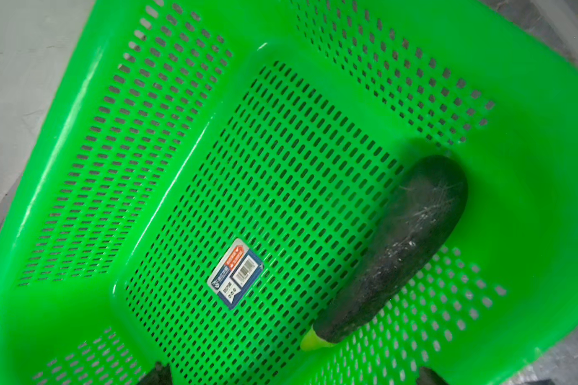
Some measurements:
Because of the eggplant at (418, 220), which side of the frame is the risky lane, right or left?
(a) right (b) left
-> (a)
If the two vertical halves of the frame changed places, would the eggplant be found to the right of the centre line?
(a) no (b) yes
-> (a)
